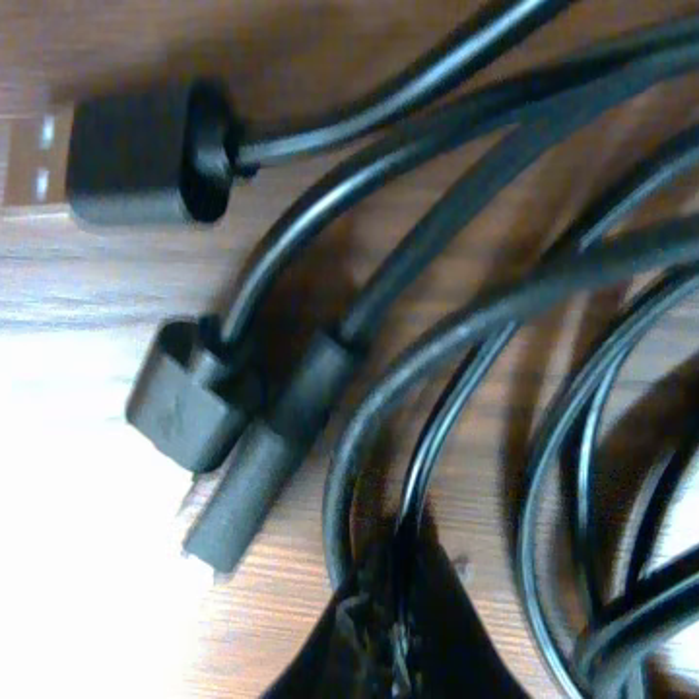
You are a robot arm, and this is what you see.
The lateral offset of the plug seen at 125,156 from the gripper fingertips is 0.034m left.
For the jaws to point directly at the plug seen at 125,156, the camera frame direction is up.
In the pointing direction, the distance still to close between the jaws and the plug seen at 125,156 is 0.006m.
